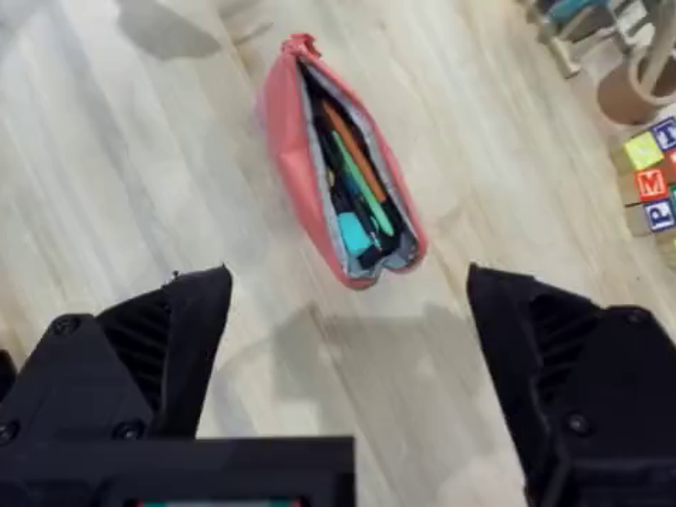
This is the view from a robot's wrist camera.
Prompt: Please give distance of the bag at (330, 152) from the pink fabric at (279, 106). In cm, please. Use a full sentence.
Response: Measured point to point, the bag at (330, 152) and the pink fabric at (279, 106) are 6.2 cm apart.

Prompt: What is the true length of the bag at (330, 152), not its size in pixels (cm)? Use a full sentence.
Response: Physically, the bag at (330, 152) is about 21.1 cm in length.

